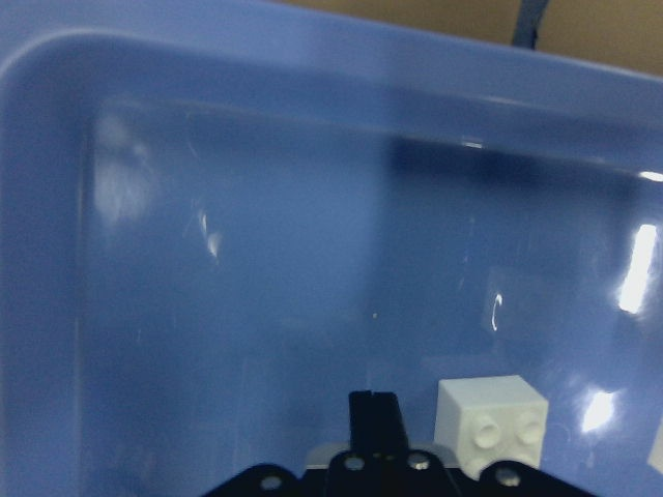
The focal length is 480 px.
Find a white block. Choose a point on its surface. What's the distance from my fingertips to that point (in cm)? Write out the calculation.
Where the fingertips would meet: pixel (371, 422), depth ≈ 16.0 cm
White block: pixel (491, 418), depth ≈ 15.9 cm
Forward = object depth - fingertip depth = 15.9 - 16.0 = -0.1 cm
Right of the fingertips ≈ 4.0 cm
Down from the fingertips ≈ -0.2 cm
Straight-line distance = √(forward² + right² + down²) = √((-0.1)² + 4.0² + (-0.2)²) = 4.0 cm
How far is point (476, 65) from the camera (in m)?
0.122
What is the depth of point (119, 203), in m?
0.141
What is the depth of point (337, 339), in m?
0.164
